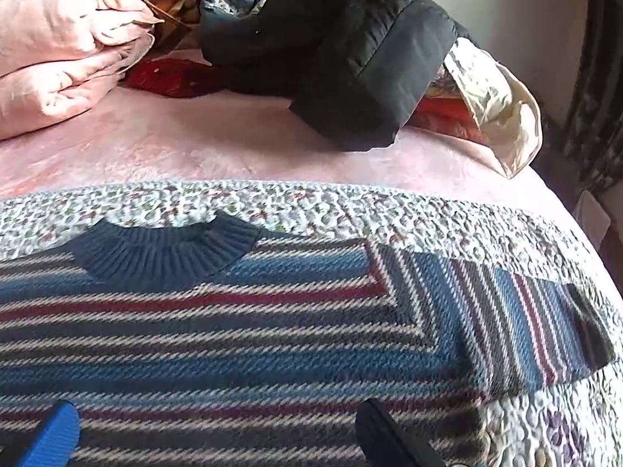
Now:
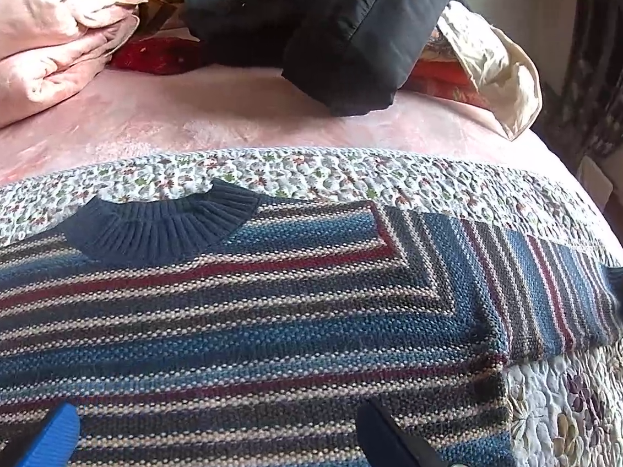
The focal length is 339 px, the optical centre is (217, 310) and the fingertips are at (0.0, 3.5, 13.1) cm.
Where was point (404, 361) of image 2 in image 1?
[386, 394]
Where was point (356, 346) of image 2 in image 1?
[342, 378]
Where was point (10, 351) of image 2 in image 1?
[14, 362]
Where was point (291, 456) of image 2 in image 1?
out of view
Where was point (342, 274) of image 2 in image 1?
[332, 309]
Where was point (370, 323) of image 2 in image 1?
[356, 357]
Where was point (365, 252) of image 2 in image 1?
[356, 289]
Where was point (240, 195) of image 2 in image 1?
[241, 228]
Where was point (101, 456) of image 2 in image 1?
out of view
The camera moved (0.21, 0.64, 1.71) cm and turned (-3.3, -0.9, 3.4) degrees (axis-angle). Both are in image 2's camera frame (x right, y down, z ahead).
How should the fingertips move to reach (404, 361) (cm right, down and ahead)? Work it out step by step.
In image 1: (386, 394)
Lens distortion: too large to triangulate
Estimated depth ≈ 21.1 cm
Right of the camera ≈ 13.2 cm
Down from the camera ≈ 3.6 cm
Offset = (right, down, depth) − fingertips = (13.2, 3.6, 21.1) − (0.0, 3.5, 13.1) = (13.2, 0.1, 8.0) cm
Between the fingers? no
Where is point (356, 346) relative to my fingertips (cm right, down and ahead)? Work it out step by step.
In image 1: (342, 378)
Lens distortion: small
With the camera's turn undone = (342, 378) rotated by (3.3, 0.9, -3.4) degrees = (350, 351)
Shift in x = 350 − 356 = -6 px, too small to triangulate
Estimated depth ≈ 22.3 cm
Right of the camera ≈ 9.8 cm
Down from the camera ≈ 2.5 cm
Offset = (right, down, depth) − fingertips = (9.8, 2.5, 22.3) − (0.0, 3.5, 13.1) = (9.8, -1.0, 9.2) cm
Between the fingers? no
